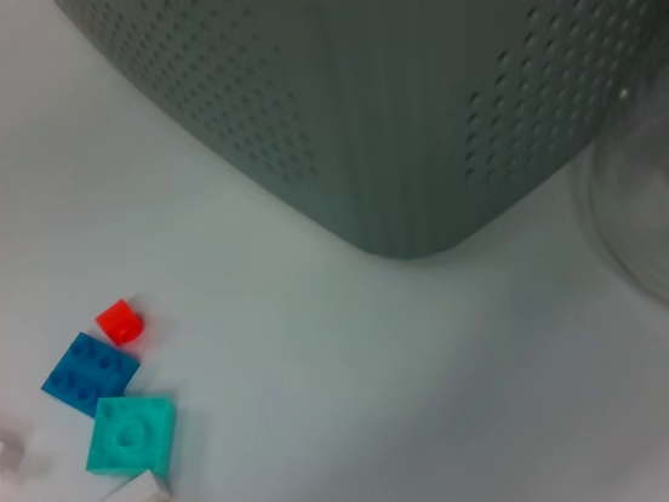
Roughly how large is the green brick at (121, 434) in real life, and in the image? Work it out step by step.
True size ≈ 3.4 cm
Opposite edges: (93, 433), (173, 438)
Size in pixels = √((173 - 93)² + (438 - 433)²) = 80 px
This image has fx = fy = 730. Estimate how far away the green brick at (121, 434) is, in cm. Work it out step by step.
Distance from the camera = focal length · true size / size in pixels = 730 · 3.4 / 80 = 31.0 cm
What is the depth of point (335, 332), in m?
0.319
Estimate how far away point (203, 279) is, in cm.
34.7
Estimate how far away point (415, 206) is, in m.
0.275
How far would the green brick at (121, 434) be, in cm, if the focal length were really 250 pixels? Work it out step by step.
Distance from the camera = focal length · true size / size in pixels = 250 · 3.4 / 80 = 10.6 cm
